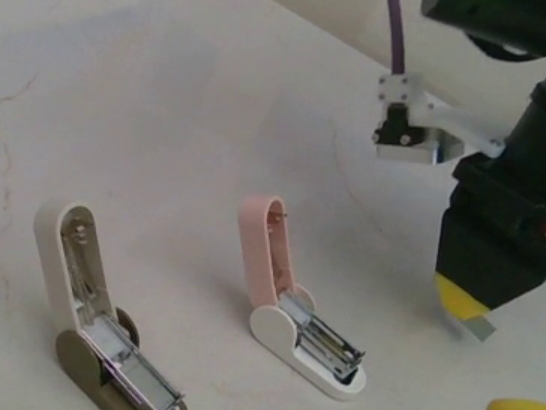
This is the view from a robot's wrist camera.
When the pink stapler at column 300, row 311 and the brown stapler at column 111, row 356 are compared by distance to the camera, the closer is the brown stapler.
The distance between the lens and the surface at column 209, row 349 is 11.5 in.
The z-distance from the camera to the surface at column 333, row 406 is 11.8 in.
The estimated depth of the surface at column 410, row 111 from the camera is 13.5 in.
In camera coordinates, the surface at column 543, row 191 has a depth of 12.0 in.
